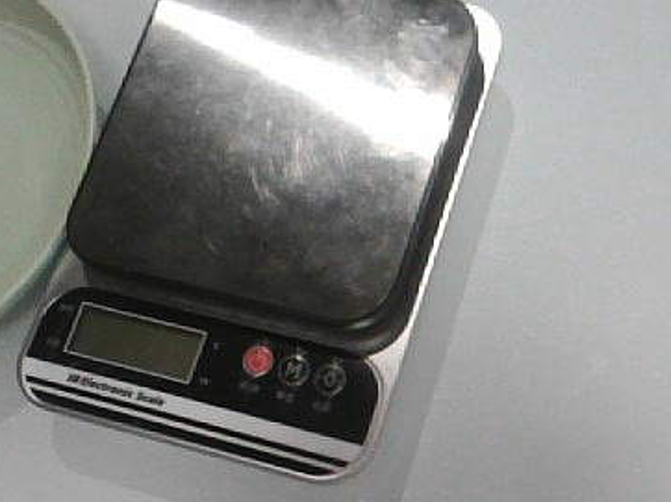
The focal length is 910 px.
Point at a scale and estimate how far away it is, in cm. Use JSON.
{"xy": [265, 195], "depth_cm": 34.5}
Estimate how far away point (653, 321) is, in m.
0.349
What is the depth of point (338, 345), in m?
0.337
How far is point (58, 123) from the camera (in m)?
0.406
